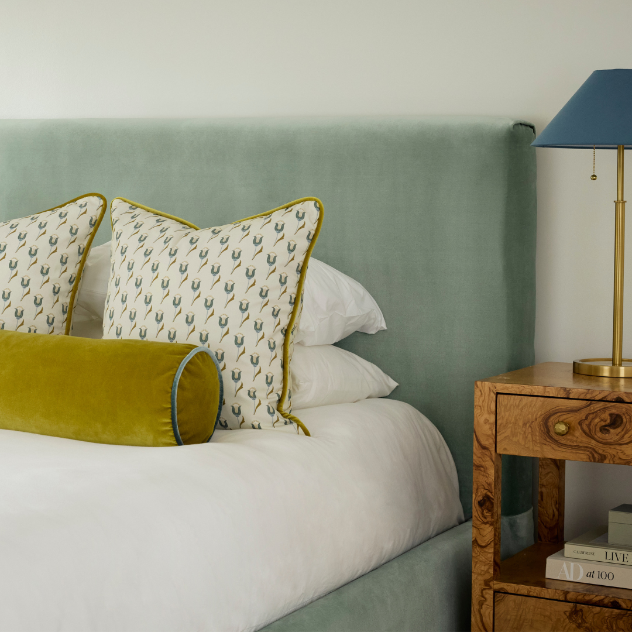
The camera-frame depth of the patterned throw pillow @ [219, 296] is 7.3 ft.
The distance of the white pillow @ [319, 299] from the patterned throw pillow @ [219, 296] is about 1.0 ft.
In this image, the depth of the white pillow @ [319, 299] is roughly 8.1 ft.
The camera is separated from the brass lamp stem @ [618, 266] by 7.5 ft.
